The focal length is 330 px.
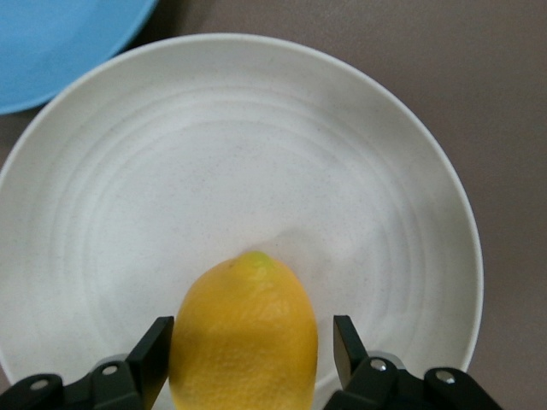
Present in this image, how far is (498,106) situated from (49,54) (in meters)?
0.213

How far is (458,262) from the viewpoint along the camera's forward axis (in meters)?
0.144

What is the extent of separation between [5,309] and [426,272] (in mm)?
196

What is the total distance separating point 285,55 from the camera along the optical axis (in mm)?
130

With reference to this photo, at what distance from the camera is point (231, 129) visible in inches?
6.08

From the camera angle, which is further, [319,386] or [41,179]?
[319,386]

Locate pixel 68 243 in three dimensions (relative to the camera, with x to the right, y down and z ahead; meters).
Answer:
(-0.101, 0.018, 0.161)

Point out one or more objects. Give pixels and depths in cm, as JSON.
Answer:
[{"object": "lemon", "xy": [245, 335], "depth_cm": 11.7}]

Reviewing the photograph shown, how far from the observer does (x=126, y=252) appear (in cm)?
16.6

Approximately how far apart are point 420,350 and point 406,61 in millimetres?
140

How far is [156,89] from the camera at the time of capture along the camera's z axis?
141 millimetres

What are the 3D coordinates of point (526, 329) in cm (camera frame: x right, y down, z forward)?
(13.2, 6.5, 17.3)

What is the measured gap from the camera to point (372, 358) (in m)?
0.112

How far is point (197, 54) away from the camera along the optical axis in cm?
13.2

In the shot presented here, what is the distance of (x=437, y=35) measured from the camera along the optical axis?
0.507 feet

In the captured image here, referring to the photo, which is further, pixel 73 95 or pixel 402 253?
pixel 402 253

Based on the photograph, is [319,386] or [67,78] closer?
[67,78]

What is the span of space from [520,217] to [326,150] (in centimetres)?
10.6
